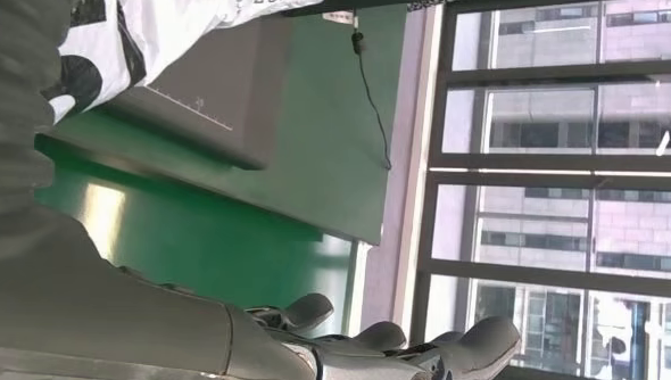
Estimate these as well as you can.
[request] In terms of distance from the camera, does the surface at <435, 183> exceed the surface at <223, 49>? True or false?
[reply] True.
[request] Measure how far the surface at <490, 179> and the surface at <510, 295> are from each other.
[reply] 2.2ft.
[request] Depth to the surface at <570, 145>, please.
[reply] 8.6ft.
